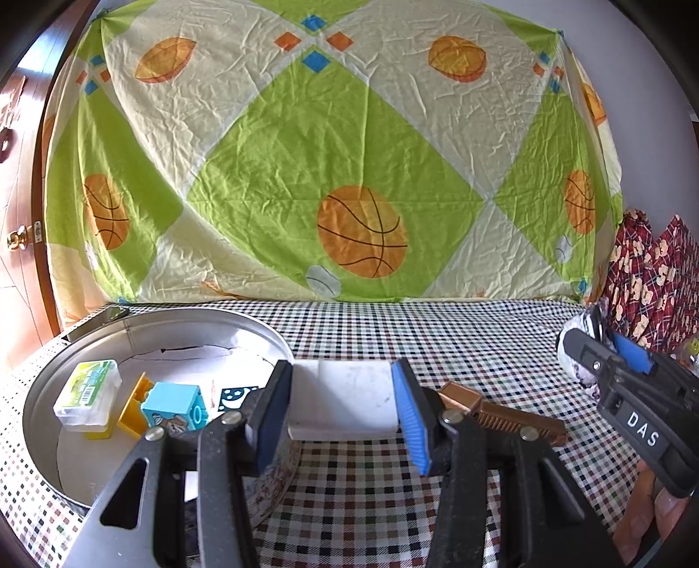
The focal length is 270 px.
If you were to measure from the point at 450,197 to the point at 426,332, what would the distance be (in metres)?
0.240

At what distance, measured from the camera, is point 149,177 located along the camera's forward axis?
0.364 meters

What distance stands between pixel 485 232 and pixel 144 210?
2.137 ft

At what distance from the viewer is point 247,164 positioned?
1.223 ft

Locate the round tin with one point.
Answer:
[44, 384]

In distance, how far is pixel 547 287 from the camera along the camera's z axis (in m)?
0.486

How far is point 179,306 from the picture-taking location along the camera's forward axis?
457 mm

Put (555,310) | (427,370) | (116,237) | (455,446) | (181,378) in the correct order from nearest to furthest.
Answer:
(455,446)
(181,378)
(427,370)
(116,237)
(555,310)

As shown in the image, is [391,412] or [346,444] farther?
[346,444]

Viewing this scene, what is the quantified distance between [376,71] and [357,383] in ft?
1.561

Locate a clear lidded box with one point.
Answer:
(88, 393)

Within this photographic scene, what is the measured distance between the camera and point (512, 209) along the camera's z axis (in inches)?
17.02

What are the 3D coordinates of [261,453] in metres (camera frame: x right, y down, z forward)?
(-0.023, 0.045, 0.066)

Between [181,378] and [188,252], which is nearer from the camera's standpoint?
[181,378]

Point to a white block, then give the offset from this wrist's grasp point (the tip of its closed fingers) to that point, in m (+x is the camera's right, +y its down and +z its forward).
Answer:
[344,400], offset (0.002, 0.009, -0.022)

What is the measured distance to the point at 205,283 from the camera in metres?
0.457

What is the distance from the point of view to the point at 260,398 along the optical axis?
0.276 feet

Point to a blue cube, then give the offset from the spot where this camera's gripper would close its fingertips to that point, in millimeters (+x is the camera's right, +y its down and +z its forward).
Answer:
(173, 404), offset (-112, 36, 11)

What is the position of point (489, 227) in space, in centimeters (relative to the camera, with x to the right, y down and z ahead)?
(28.6, -13.7, 44.6)

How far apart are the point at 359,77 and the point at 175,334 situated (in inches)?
18.79

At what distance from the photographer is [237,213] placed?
16.03 inches
